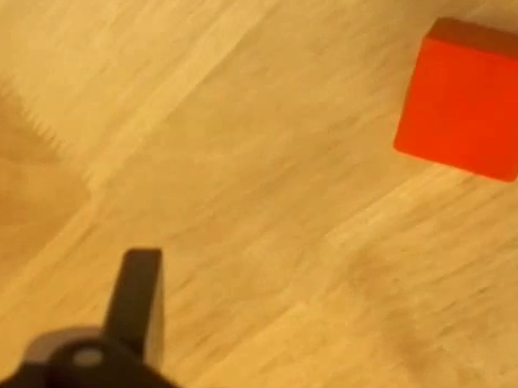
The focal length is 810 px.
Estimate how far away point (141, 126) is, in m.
0.278
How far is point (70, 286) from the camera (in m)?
0.315
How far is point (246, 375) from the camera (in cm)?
30.1
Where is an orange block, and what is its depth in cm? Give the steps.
Location: (483, 73)
Edge pixels: (456, 166), (494, 30)
Size in the image = sqrt((494 - 456)^2 + (166 - 30)^2) = 141 px
Physical size ≈ 3.8 cm
Distance from the camera = focal length * physical size / size in the image = 810 * 3.8 / 141 = 21.8 cm
